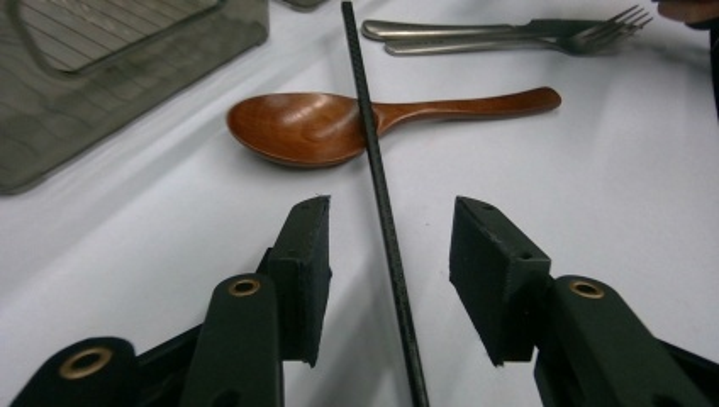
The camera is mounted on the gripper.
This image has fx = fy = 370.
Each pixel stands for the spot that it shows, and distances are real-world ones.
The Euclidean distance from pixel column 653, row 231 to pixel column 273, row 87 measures 8 in.
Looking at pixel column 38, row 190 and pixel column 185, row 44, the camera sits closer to pixel column 38, row 190.
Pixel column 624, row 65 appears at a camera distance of 10 in.
